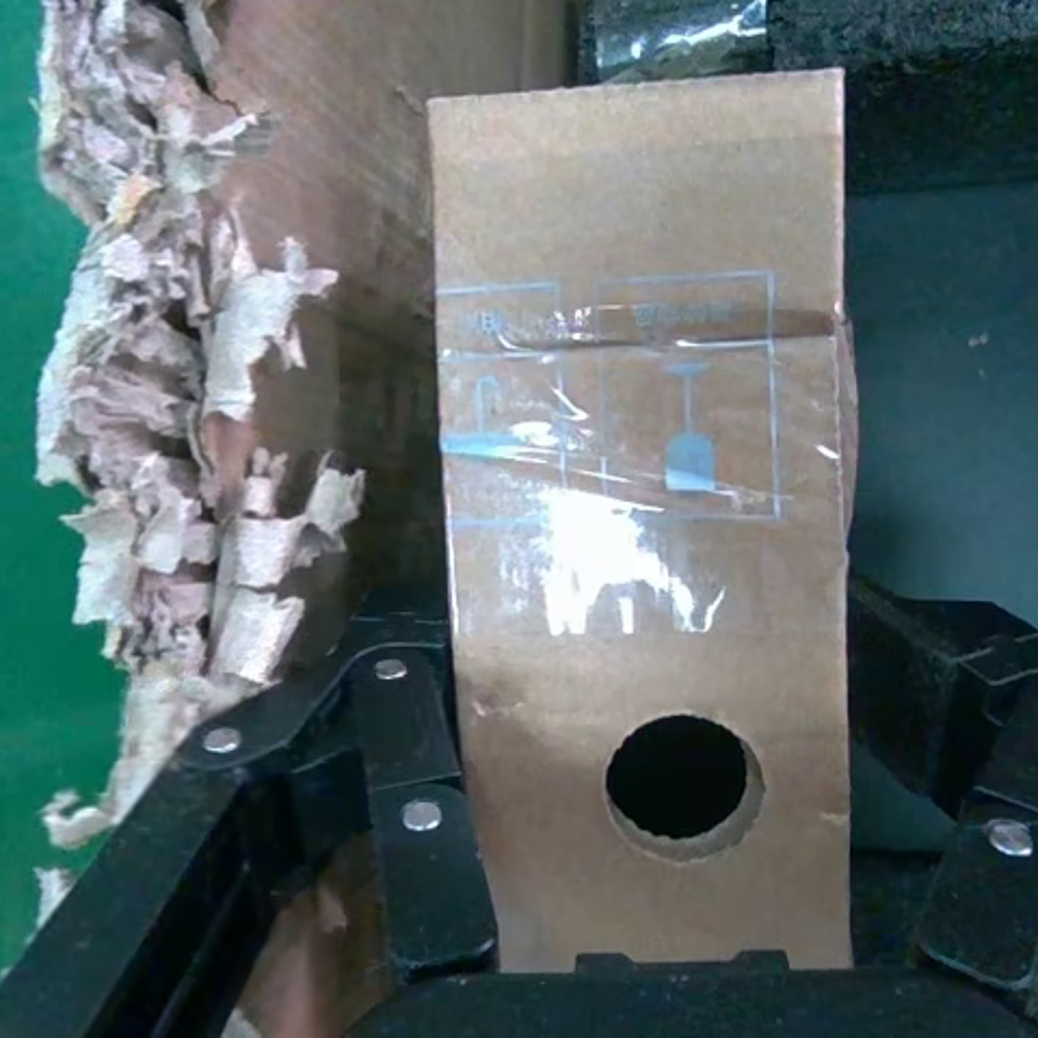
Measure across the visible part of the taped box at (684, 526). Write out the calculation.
Real size ≈ 5.3 cm
Edge pixels: (448, 536), (848, 520)
Size in pixels = √((848 − 448)² + (536 − 520)²) = 400 px
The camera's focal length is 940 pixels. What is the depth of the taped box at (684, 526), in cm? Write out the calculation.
Depth = focal length × real size / size in pixels = 940 × 5.3 / 400 = 12.5 cm
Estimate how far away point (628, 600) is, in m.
0.13
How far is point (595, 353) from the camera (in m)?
0.12
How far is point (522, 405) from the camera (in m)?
0.13
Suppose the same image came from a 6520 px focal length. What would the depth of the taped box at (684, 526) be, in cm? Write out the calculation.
Depth = focal length × real size / size in pixels = 6520 × 5.3 / 400 = 86.4 cm
